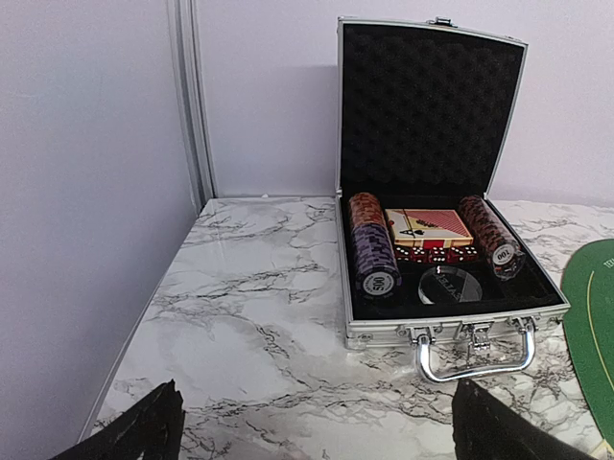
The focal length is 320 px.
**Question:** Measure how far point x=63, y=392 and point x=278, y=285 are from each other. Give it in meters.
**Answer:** 0.225 meters

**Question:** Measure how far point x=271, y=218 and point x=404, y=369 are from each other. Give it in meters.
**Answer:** 0.257 meters

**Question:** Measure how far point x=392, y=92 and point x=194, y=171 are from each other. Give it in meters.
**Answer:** 0.313 meters

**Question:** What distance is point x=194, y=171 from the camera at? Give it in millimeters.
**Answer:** 467 millimeters

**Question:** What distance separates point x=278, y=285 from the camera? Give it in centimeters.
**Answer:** 31.2 centimeters

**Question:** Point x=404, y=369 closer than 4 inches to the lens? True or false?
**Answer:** false

